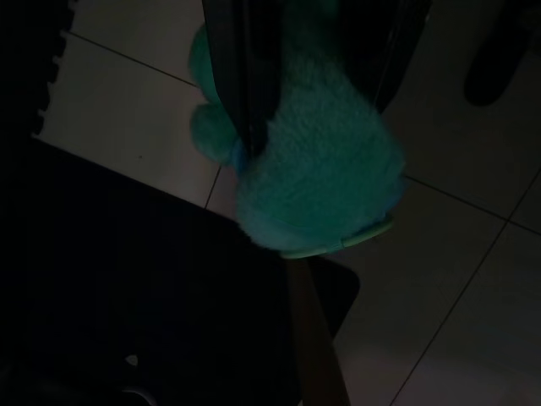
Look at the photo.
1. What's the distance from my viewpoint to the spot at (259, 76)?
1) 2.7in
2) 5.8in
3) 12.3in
1)
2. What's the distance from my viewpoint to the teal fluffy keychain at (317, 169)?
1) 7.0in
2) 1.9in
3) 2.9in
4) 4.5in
3)
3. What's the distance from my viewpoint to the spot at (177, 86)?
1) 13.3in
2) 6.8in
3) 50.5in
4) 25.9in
4)
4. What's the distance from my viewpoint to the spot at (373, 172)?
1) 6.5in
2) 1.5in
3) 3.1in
3)
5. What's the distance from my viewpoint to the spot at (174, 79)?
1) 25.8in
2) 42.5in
1)
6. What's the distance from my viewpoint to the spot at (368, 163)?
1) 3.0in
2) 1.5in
1)
